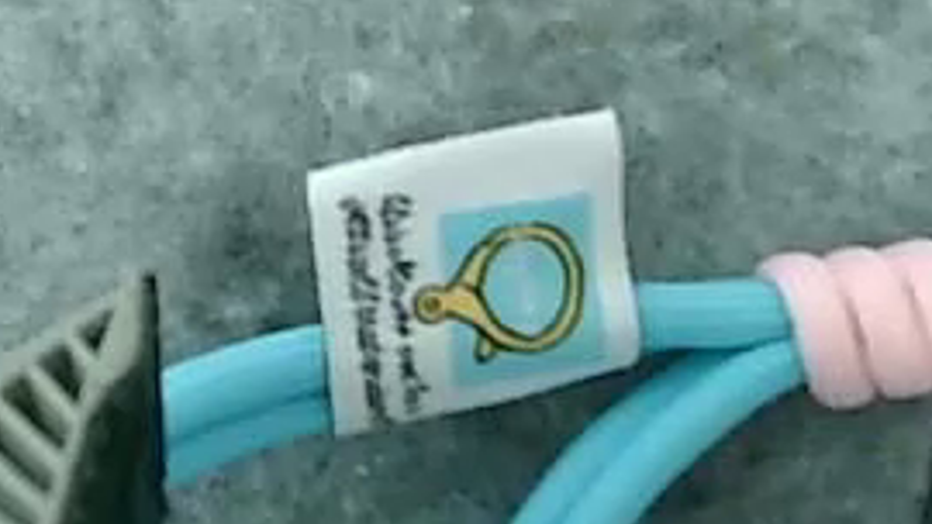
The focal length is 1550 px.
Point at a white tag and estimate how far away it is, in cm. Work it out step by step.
Location: (467, 253)
Opposite edges: (322, 302), (627, 241)
Apparent size = sqrt((627 - 322)^2 + (302 - 241)^2) = 311 px
Physical size: about 2.7 cm
Depth = focal length * physical size / apparent size = 1550 * 2.7 / 311 = 13.5 cm
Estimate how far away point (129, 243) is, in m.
0.151
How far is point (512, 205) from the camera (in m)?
0.134
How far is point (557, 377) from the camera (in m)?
0.136
